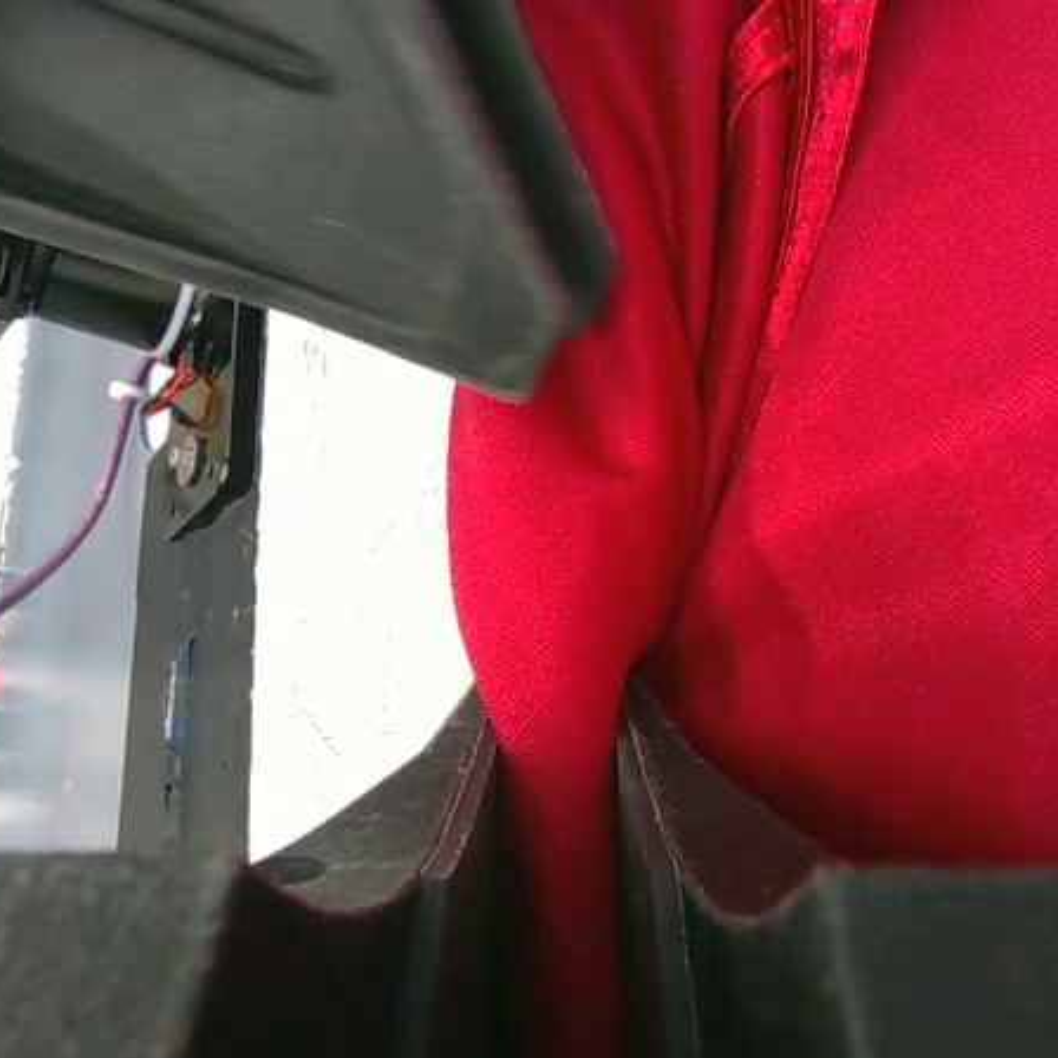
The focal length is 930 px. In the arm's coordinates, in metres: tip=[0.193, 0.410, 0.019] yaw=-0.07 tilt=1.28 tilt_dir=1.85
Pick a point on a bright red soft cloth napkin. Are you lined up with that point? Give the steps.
Bright red soft cloth napkin: at (926, 454)
Going straight down, the gripper lands at: (602, 700)
Gap right in the image ≈ 0.061 m
Gap up in the image ≈ 0.025 m
Image right, in the arm's axes = (cos(yaw), sin(yaw)) = (cos(-0.07), sin(-0.07)) = (0.998, -0.070)
Image up, in the arm's axes = (-sin(yaw), cos(yaw)) = (0.070, 0.998)
Move = gap right · image right + gap up · image up = 0.061 · (0.998, -0.070) + 0.025 · (0.070, 0.998) = (0.063, 0.021) m
New position = tip + move = (0.193, 0.410) + (0.063, 0.021) = (0.256, 0.431) m
Distance to move = √(0.063² + 0.021²) = 0.066 m
Lined up (within 0.02 m)? 0.066 ≥ 0.02, so no
